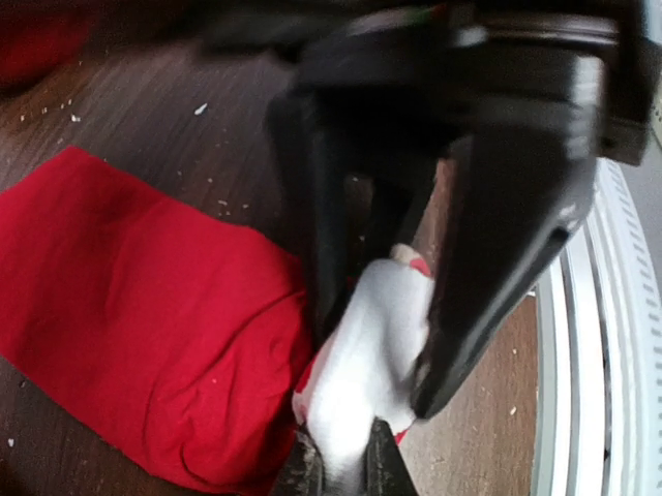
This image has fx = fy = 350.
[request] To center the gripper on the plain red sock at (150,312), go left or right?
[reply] Pretty sure it's left.
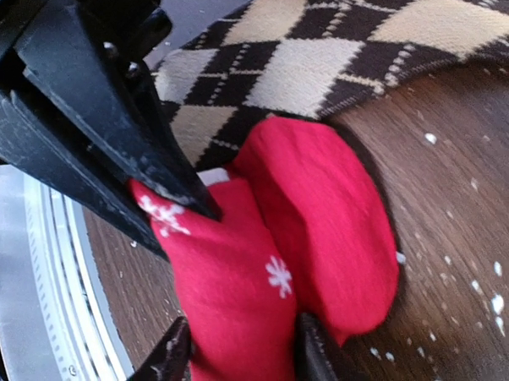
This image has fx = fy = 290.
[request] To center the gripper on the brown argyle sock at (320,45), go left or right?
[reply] Pretty sure it's right.
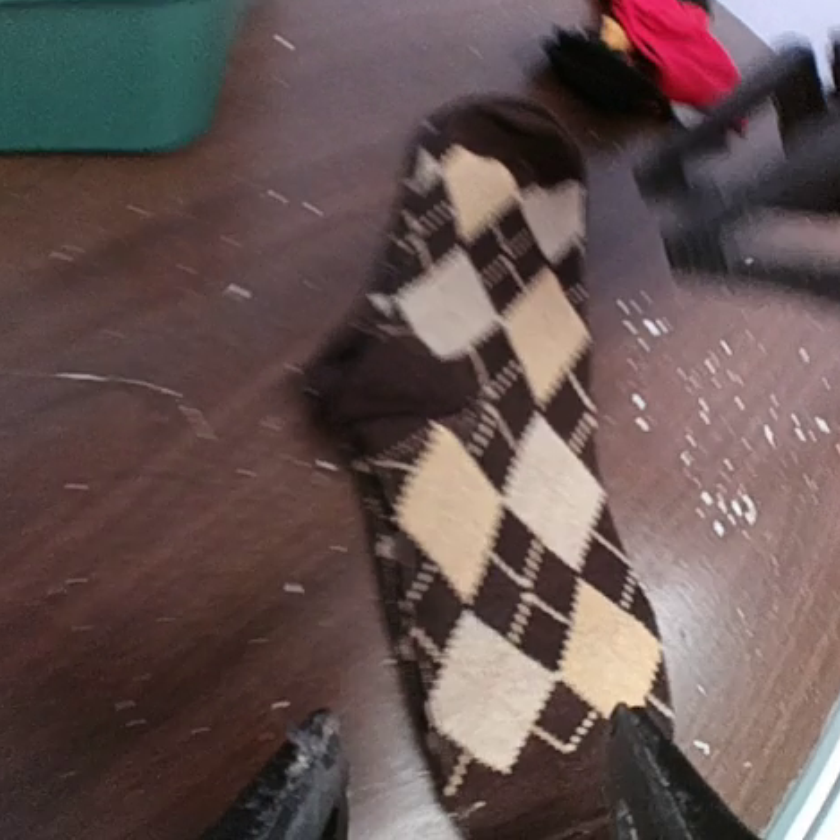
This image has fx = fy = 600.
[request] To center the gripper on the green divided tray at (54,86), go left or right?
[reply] Pretty sure it's left.
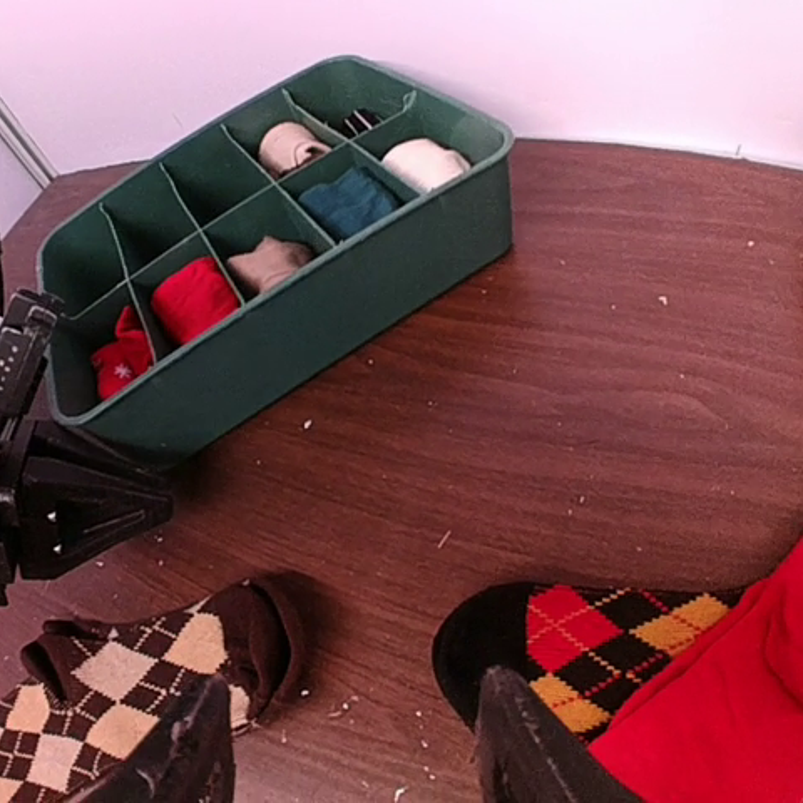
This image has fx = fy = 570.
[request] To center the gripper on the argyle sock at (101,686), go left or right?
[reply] Pretty sure it's left.
